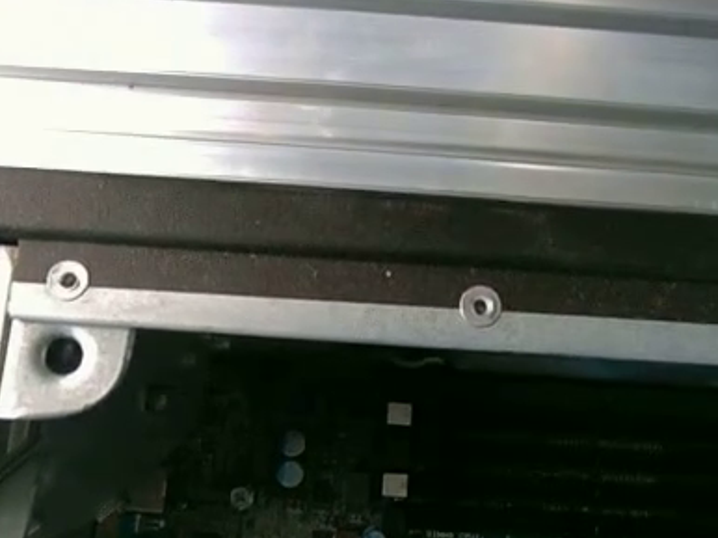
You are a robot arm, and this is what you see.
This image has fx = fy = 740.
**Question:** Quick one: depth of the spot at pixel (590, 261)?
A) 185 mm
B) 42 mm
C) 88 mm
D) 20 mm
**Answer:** C) 88 mm

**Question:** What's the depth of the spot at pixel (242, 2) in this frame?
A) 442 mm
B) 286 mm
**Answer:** B) 286 mm

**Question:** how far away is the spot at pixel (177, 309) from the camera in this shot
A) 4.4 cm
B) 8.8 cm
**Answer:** B) 8.8 cm

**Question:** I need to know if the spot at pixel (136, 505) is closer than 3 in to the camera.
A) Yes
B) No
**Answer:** B) No

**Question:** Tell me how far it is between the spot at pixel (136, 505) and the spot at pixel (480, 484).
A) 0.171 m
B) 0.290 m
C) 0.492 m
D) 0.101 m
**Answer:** D) 0.101 m

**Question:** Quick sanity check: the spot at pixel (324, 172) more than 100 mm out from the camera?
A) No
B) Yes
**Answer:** B) Yes

